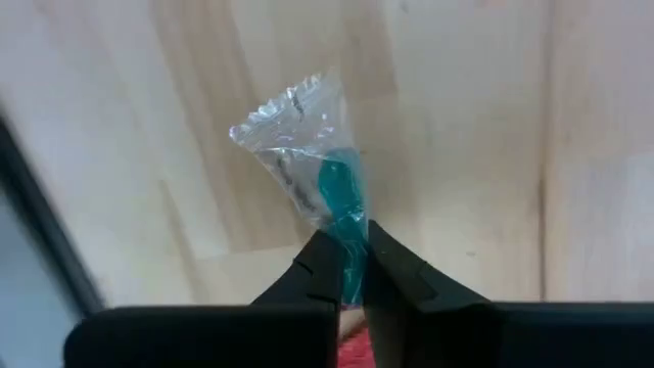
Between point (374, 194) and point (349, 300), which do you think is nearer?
point (349, 300)

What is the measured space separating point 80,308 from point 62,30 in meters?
0.120

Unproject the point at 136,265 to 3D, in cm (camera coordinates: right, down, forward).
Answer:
(-7.9, 3.5, 13.8)

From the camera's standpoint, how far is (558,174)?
0.102 m

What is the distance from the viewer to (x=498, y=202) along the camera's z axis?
0.354 ft

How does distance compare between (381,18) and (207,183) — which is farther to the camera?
(207,183)

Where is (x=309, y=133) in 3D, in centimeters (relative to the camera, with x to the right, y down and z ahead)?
(-0.5, -1.5, 10.1)

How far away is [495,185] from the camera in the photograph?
0.348 feet

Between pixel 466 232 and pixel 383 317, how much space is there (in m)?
0.052

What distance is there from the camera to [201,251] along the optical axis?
13.1 cm

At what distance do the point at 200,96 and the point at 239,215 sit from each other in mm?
44

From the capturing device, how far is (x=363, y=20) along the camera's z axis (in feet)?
0.313

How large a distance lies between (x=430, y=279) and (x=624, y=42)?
8.5 cm

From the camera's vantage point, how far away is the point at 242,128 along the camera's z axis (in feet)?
0.360

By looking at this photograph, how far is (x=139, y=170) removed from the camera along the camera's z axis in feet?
0.402

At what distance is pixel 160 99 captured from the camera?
11.2 centimetres

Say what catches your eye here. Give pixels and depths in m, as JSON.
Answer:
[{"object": "teal candy", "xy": [339, 194], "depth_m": 0.093}]
